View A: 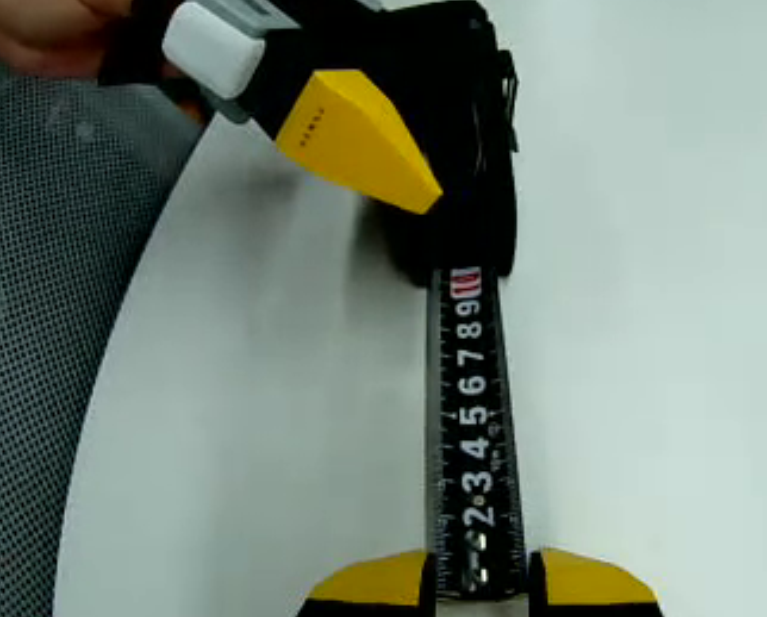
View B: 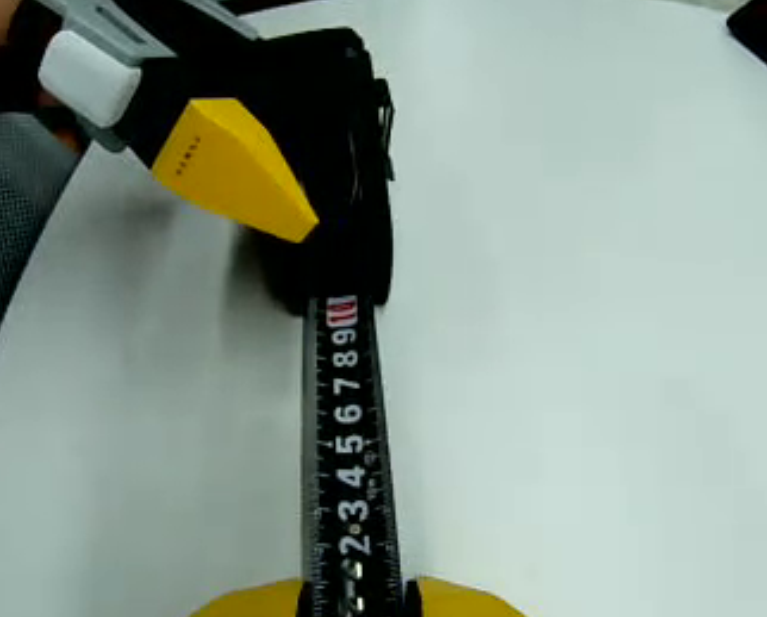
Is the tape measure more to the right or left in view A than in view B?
right
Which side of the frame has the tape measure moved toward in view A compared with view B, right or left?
right
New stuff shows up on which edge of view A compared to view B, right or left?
left
